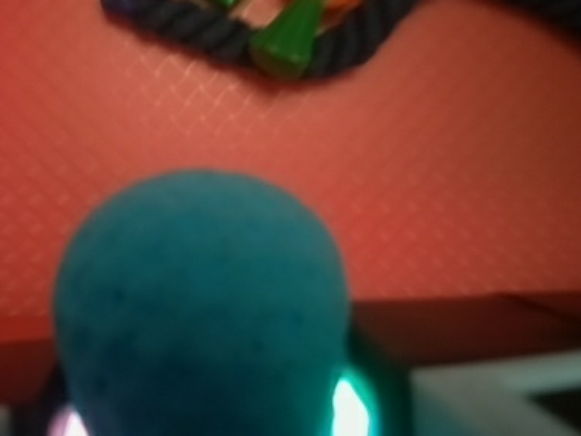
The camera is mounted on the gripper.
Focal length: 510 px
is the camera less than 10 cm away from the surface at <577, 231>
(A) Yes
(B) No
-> B
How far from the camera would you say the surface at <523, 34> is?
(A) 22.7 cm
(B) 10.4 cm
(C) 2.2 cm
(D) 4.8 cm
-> A
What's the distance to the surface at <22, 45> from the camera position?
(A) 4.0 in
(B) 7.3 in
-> B
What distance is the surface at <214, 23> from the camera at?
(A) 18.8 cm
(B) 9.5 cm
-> A
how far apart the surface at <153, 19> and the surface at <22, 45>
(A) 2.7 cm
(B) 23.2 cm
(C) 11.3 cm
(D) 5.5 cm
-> D
